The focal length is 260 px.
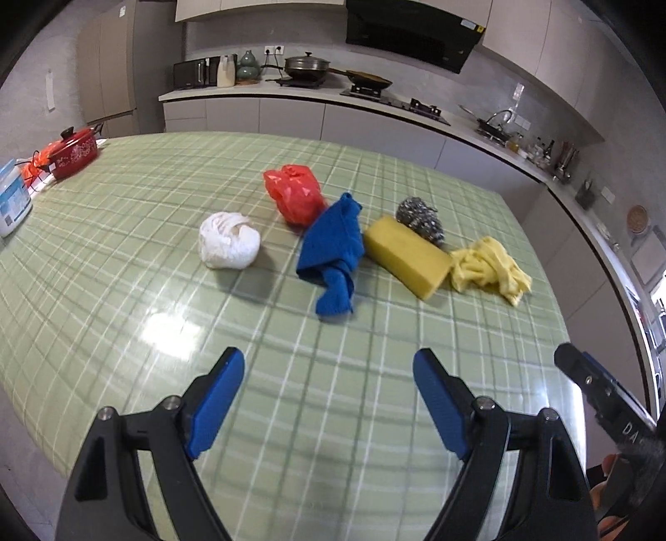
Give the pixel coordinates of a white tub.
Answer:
(11, 198)

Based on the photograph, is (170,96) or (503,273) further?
(170,96)

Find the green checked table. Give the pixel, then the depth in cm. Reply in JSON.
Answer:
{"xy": [125, 291], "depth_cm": 20.4}

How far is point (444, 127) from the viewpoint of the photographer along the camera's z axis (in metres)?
1.203

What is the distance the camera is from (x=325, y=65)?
1.262 m

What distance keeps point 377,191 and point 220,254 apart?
27.3 centimetres

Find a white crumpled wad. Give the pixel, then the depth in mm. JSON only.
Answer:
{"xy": [228, 246], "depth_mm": 215}

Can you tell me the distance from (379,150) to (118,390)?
1.644 meters

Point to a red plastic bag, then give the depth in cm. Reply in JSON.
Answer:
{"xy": [296, 194], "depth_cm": 25.9}

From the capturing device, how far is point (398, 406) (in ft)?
0.588

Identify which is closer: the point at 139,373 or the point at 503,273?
the point at 139,373

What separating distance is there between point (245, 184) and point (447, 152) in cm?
147.9

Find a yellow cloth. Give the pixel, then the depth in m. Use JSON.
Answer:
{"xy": [489, 269], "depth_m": 0.260}

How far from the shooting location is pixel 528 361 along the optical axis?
0.216 meters

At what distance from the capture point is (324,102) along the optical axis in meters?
1.254

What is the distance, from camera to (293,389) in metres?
0.179

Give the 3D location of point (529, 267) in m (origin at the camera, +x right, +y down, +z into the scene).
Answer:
(0.350, -0.028, 0.330)

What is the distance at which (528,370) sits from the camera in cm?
20.8

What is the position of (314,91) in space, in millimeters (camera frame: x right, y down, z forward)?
(-64, -1183, 1238)

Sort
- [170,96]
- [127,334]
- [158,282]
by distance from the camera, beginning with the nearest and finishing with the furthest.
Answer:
[127,334] → [158,282] → [170,96]

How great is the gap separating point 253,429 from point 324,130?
1.626m

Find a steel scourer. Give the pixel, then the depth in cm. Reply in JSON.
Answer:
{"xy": [421, 219], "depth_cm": 28.3}

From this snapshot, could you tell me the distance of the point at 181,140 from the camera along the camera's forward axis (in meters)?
0.457
